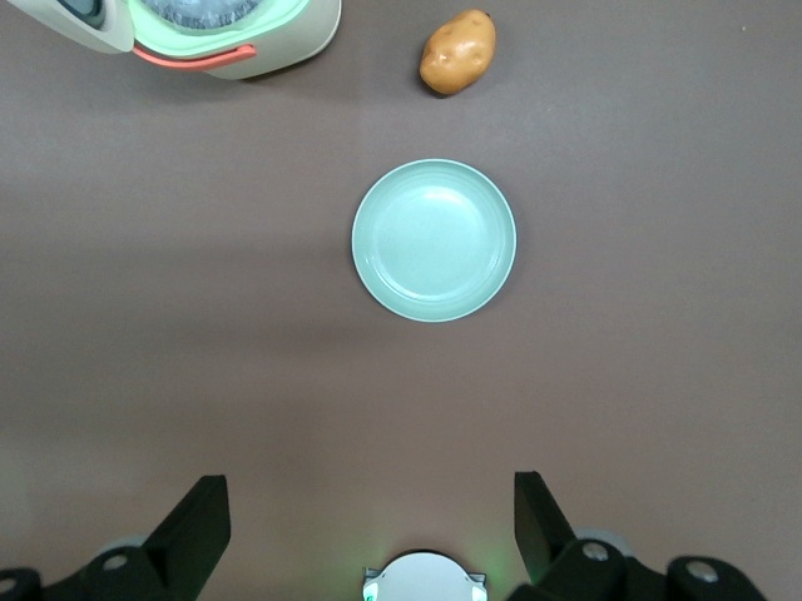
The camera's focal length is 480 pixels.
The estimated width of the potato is nine centimetres.
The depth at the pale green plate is sixty centimetres.
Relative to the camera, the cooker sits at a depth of forty-three centimetres.
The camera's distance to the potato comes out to fifty-one centimetres.
